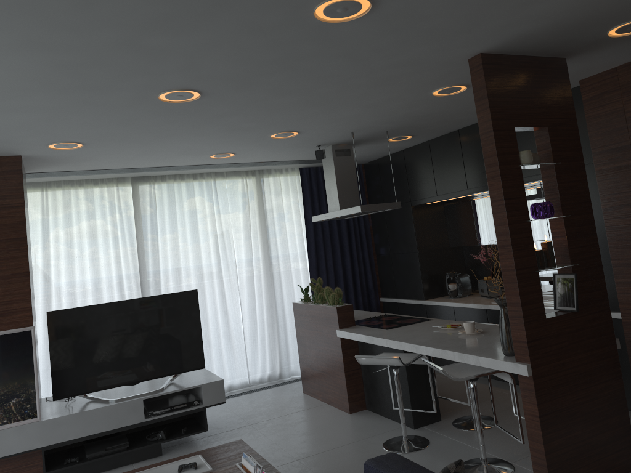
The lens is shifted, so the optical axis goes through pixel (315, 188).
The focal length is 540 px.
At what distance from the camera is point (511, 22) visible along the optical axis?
277 centimetres

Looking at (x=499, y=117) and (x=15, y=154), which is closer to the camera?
(x=499, y=117)

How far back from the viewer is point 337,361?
16.7ft

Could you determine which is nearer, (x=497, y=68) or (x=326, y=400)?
(x=497, y=68)

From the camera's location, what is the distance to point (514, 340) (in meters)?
3.10

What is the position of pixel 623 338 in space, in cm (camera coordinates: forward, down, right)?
(414, 114, 234)

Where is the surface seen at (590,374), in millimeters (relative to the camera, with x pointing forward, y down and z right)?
(3193, 1096, 1614)

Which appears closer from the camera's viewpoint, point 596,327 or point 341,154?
point 596,327

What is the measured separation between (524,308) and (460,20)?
161cm

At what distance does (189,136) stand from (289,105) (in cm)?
104

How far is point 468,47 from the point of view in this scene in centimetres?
307

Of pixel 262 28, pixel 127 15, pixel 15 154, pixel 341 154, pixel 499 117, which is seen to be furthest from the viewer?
pixel 341 154

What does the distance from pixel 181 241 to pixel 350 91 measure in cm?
339

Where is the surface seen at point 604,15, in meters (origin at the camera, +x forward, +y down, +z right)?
(2.83, -0.90, 1.50)

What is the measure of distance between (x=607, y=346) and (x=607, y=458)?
630 millimetres

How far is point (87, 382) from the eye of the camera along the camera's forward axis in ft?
14.6

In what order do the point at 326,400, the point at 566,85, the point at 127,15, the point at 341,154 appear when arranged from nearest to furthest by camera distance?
the point at 127,15
the point at 566,85
the point at 326,400
the point at 341,154

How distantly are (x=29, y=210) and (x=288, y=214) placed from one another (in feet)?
9.55

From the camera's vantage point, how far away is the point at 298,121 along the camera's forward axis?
438 cm

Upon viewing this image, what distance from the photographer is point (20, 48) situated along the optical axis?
7.70 feet

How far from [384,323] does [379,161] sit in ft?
8.30

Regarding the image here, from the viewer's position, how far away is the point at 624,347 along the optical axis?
414cm

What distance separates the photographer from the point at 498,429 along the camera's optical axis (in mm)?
4131
